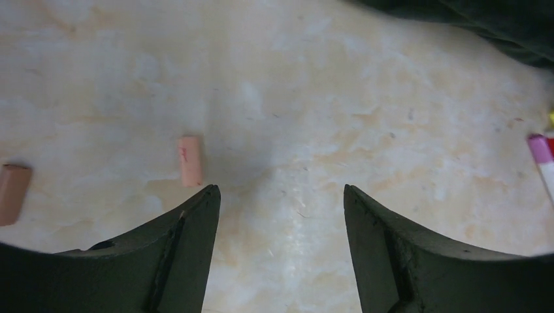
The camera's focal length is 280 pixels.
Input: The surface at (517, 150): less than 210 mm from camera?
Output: no
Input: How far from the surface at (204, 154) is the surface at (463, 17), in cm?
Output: I'd say 18.6 cm.
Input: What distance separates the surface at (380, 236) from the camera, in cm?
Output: That's 9.3 cm.
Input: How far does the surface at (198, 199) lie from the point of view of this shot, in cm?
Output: Approximately 11.9 cm.
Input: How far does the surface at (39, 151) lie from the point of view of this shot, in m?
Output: About 0.151 m from the camera.
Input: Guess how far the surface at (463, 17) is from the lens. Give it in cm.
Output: 17.7 cm.
